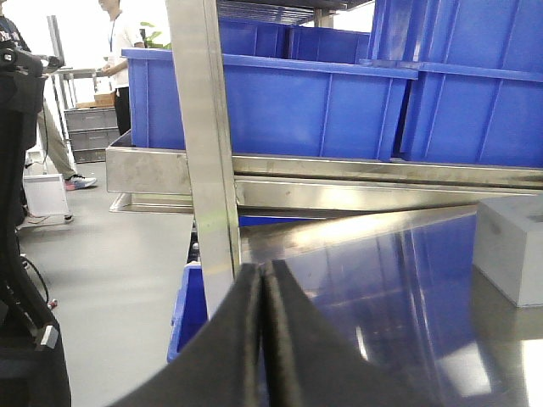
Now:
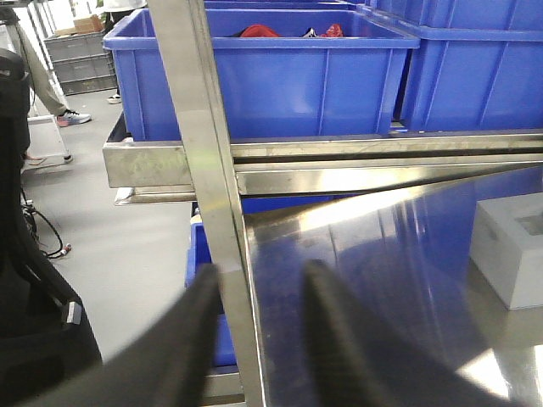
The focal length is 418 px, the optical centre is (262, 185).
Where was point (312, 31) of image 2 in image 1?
hidden
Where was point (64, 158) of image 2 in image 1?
[65, 218]
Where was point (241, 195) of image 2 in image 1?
[238, 206]
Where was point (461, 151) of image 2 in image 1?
[461, 182]
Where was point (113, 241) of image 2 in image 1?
[101, 299]
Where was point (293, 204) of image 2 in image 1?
[291, 221]
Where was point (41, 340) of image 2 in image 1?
[11, 359]
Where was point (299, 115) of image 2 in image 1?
[301, 141]
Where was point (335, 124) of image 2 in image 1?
[336, 149]
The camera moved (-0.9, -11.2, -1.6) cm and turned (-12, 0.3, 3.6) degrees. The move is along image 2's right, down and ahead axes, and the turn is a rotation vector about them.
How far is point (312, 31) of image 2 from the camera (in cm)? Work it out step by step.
In image 1: hidden, so can't triangulate
Depth ≈ 85.6 cm
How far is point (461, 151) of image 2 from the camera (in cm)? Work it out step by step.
In image 1: (461, 182)
Lens distortion: small
With the camera's turn undone = (461, 182) rotated by (12, -0.3, -3.6) degrees = (460, 80)
Disparity in y = 80 − 151 = -71 px
Pixels from centre = 80 − 185 = -105 px
Depth = (focal length × move down − pixels from centre × move ahead) ÷ disparity = (418 × (-11.2) − (-105) × (-1.6)) ÷ (-71) = (-4681.6 − 168) ÷ (-71) = -4849.6 ÷ (-71) = 68.3 cm
